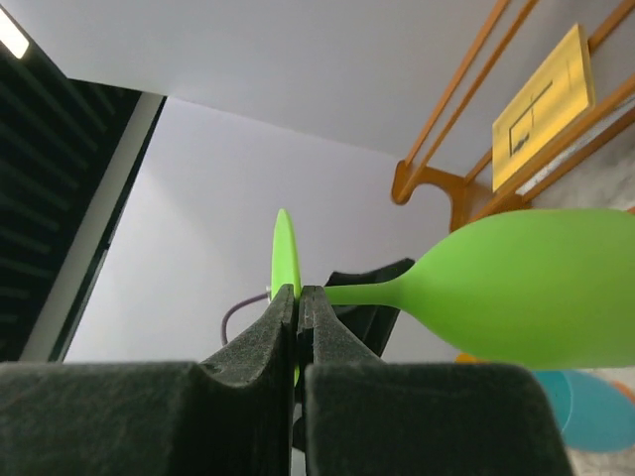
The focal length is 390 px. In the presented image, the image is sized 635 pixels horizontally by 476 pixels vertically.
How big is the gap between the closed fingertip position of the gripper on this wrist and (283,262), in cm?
2.1

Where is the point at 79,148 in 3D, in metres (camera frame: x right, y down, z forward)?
(-1.477, -0.565, 2.385)

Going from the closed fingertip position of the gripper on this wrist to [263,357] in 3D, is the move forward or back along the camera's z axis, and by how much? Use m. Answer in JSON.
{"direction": "back", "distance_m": 0.072}

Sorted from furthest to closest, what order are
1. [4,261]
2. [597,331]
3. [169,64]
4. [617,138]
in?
1. [4,261]
2. [169,64]
3. [617,138]
4. [597,331]

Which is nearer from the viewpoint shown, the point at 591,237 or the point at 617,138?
the point at 591,237

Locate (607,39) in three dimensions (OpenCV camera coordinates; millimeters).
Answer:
(366, -255, 490)

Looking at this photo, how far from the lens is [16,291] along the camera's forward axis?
2.203 meters

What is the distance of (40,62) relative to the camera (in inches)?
75.79

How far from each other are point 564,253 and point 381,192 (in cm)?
87.8

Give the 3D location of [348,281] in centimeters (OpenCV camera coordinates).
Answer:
(4.1, 5.7, 54.2)

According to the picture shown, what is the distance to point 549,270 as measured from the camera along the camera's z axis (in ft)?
0.520

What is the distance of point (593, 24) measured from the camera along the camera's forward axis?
0.517m

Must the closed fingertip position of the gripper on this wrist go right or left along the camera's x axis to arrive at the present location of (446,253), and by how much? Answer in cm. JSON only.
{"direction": "right", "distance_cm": 6.3}

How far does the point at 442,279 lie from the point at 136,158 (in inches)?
108.93

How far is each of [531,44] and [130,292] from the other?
935 mm

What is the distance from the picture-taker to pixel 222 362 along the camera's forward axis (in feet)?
0.247

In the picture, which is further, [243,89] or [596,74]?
[243,89]

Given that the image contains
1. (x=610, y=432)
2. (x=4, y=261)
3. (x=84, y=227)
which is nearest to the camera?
(x=610, y=432)

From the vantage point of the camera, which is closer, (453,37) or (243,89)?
(453,37)

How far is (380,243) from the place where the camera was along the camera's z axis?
994 mm

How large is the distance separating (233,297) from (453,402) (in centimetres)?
92.9

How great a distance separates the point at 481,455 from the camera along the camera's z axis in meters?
0.029

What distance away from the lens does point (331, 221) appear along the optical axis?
99.6 cm

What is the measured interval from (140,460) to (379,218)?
0.998 metres

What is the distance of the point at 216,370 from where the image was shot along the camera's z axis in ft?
0.227

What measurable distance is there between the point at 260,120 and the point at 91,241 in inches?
74.26

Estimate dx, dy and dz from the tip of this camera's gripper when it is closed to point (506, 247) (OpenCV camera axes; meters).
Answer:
(0.086, -0.015, 0.015)
